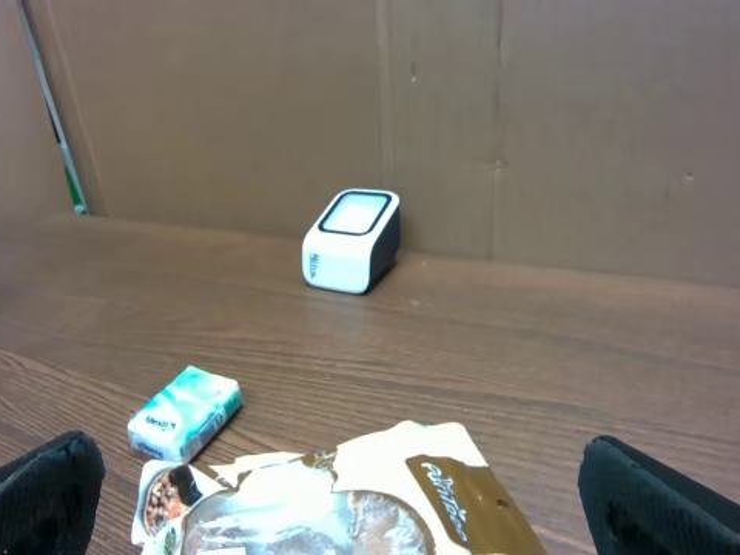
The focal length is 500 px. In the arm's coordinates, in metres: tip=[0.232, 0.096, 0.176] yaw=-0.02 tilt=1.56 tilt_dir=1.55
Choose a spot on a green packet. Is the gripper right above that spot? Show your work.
Green packet: at (179, 421)
Going straight down, the gripper lands: below the picture
Offset right in the picture ≈ -0.130 m
Offset up in the picture ≈ 0.205 m
Picture right, in the arm's axes = (cos(yaw), sin(yaw)) = (cos(-0.02), sin(-0.02)) = (1.000, -0.020)
Picture up, in the arm's axes = (-sin(yaw), cos(yaw)) = (0.020, 1.000)
Move = offset right × picture right + offset up × picture up = -0.130 × (1.000, -0.020) + 0.205 × (0.020, 1.000) = (-0.126, 0.208) m
New position = tip + move = (0.232, 0.096) + (-0.126, 0.208) = (0.106, 0.304) m
Distance to move = √((-0.126)² + 0.208²) = 0.243 m
Lined up (within 0.02 m)? 0.243 ≥ 0.02, so no
